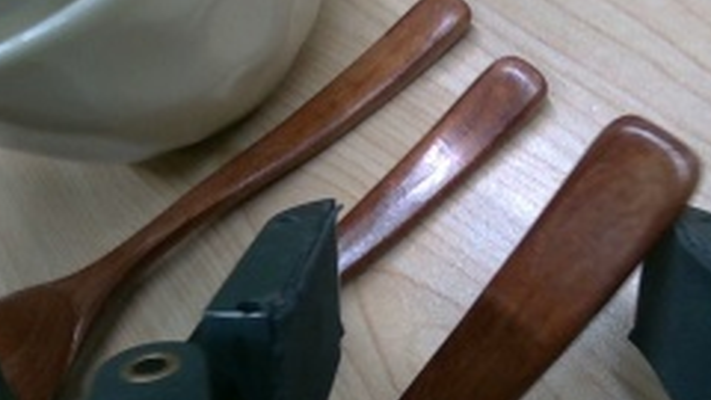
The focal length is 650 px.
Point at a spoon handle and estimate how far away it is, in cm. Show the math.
Location: (505, 96)
Edge pixels: (415, 149), (451, 184)
Apparent size = √((451 - 415)² + (184 - 149)²) = 50 px
Physical size ≈ 1.2 cm
Distance from the camera = focal length · physical size / apparent size = 650 · 1.2 / 50 = 15.6 cm
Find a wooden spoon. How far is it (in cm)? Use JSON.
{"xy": [620, 200], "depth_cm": 8.7}
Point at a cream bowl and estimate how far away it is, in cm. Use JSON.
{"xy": [152, 60], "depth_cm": 12.4}
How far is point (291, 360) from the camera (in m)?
0.074
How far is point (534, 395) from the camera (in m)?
0.120
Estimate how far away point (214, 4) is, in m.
0.124
